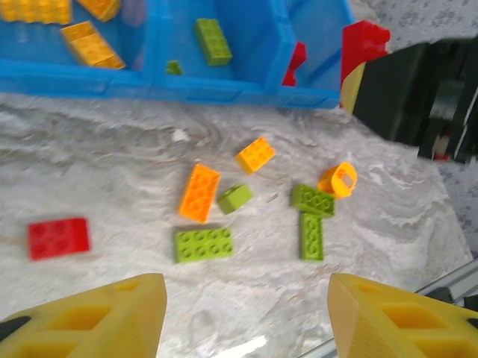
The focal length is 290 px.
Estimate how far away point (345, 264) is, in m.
0.430
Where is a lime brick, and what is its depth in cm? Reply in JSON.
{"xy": [311, 223], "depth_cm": 41.1}
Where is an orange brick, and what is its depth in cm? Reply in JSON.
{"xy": [202, 188], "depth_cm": 33.2}
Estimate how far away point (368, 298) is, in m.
0.071
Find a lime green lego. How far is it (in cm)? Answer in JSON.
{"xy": [216, 51], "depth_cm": 40.3}
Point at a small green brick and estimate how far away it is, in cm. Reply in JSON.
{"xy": [311, 201], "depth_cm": 41.0}
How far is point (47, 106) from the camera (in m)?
0.299
